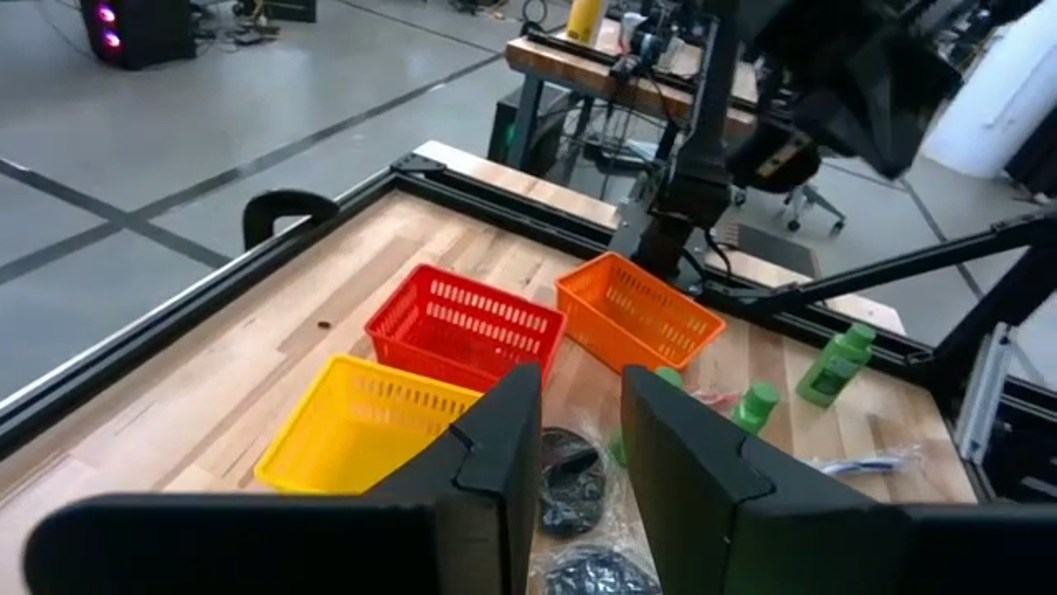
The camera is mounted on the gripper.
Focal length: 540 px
<question>How far from the green bottle at <843, 361> is the yellow basket at <372, 414>, in centimetres? Digits only.</question>
<answer>45.2</answer>
<question>Could you tell me how long the green bottle at <843, 361> is in the real world, in centimetres? Digits only.</question>
<answer>9.8</answer>
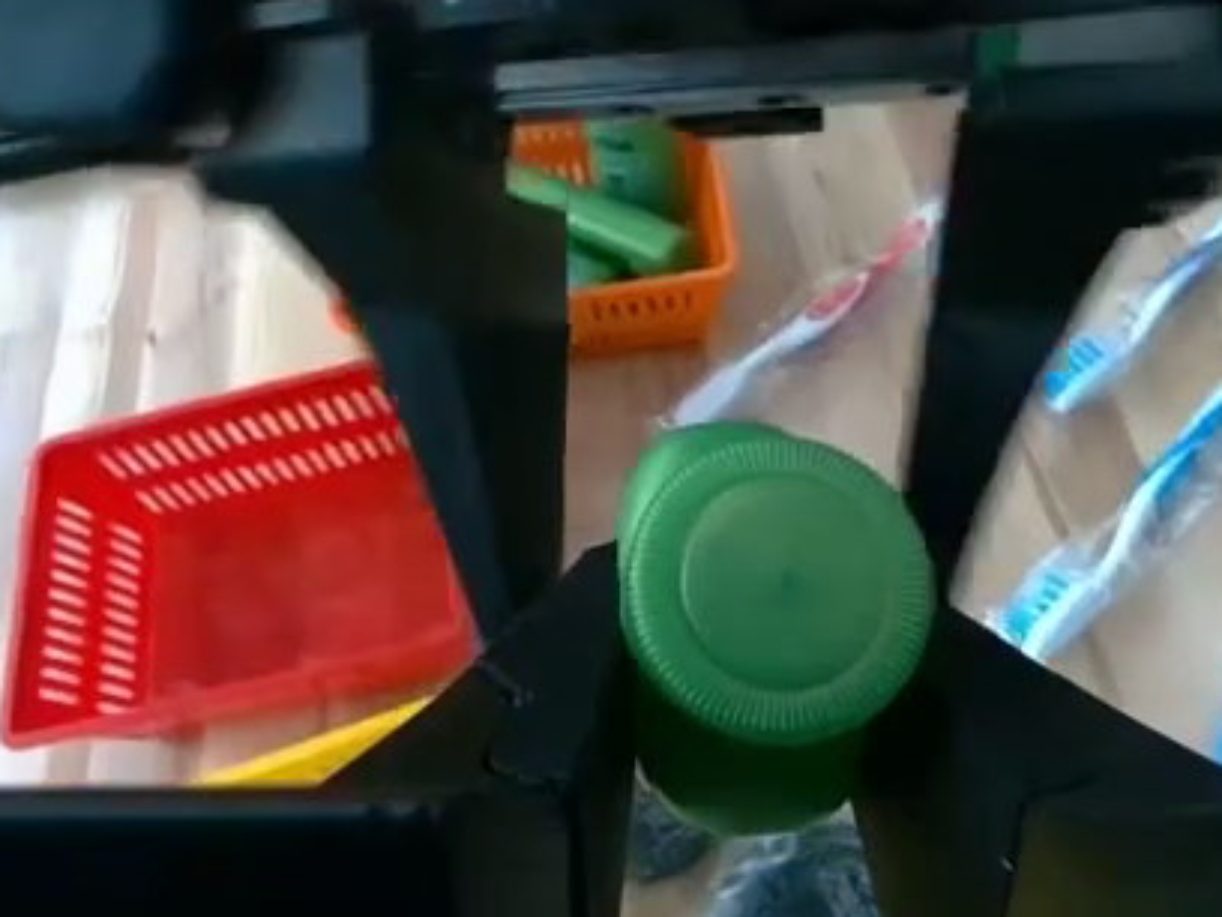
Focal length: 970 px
<question>How far from the green bottle at <774, 564> is the red basket at <235, 579>, in centimetres? Digits only.</question>
<answer>34.8</answer>
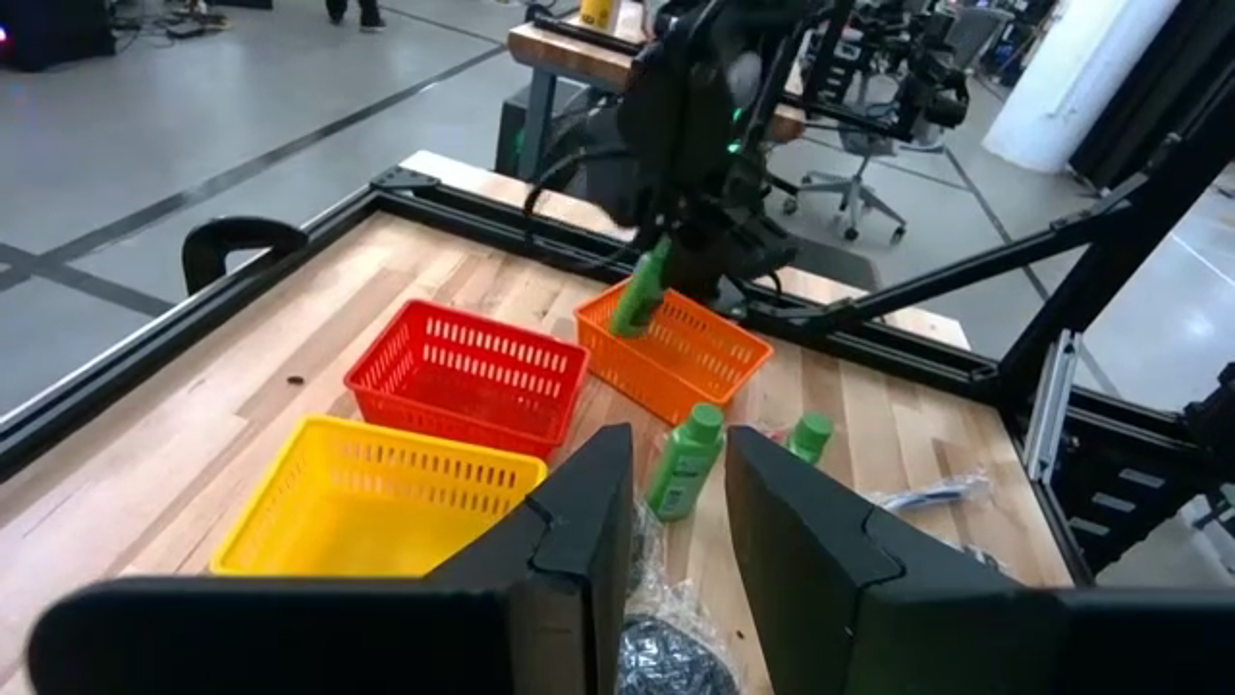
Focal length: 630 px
<question>How far from the yellow basket at <375, 500> is the green bottle at <697, 441>, in centimetres? Digits only.</question>
<answer>21.4</answer>
